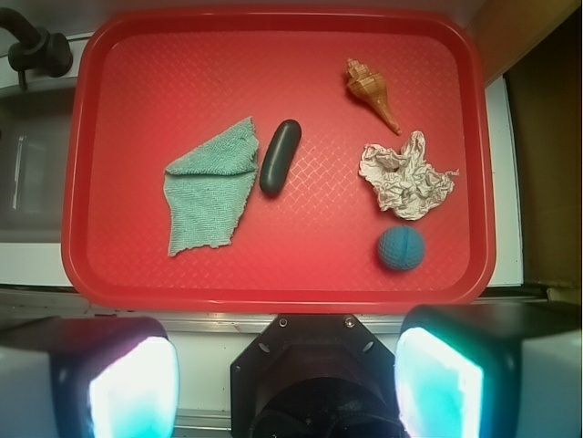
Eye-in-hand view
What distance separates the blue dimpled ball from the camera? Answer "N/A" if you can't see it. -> 243mm
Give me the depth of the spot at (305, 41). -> 284mm
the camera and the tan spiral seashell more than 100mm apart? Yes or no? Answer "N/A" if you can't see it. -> yes
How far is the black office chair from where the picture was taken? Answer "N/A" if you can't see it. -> N/A
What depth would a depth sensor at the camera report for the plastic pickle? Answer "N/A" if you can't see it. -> 256mm
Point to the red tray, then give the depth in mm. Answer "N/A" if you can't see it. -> (272, 275), 264mm
